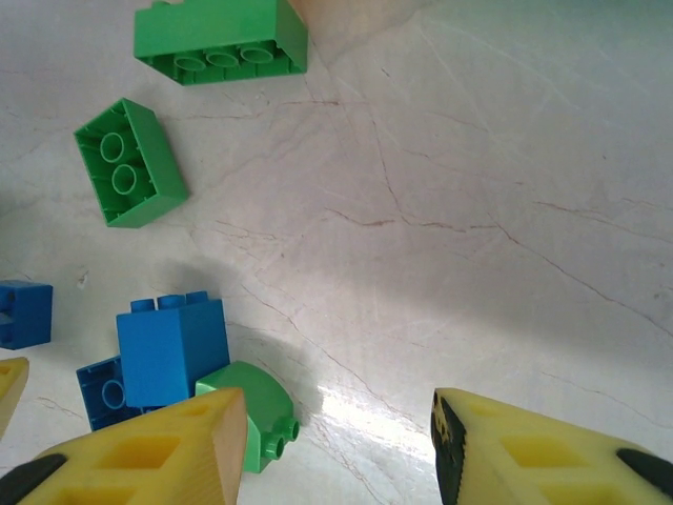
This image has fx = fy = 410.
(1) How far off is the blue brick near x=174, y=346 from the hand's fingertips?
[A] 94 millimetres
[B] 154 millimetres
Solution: [A] 94 millimetres
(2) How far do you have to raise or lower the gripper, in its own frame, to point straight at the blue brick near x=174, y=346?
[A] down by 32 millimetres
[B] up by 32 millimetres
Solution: [A] down by 32 millimetres
